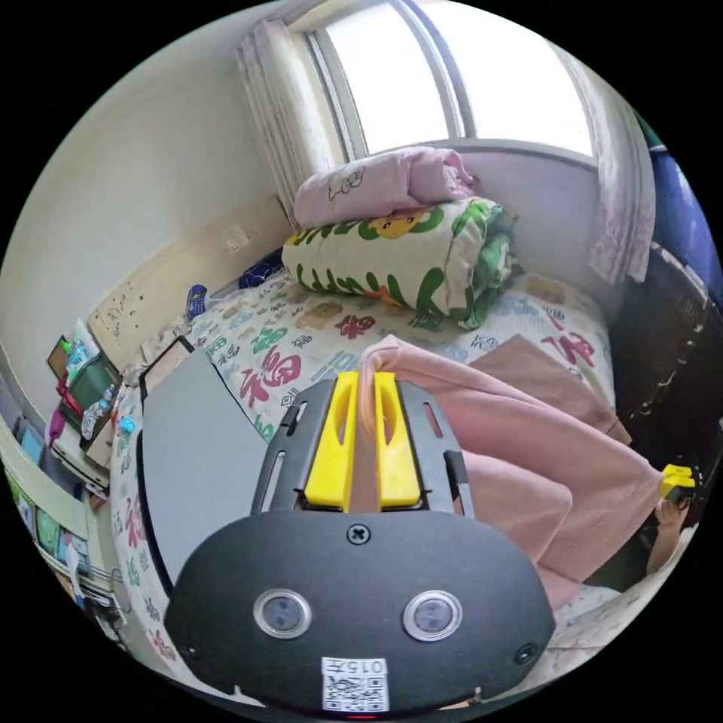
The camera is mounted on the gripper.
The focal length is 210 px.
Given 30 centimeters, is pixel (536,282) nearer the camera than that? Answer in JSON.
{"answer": false}
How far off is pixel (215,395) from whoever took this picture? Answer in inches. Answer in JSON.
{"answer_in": 24.5}
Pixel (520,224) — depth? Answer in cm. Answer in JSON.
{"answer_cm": 64.0}
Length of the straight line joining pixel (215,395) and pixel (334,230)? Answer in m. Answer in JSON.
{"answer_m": 0.781}
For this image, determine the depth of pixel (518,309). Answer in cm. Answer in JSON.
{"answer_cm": 60.0}
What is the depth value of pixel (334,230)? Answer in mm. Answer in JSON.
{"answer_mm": 759}
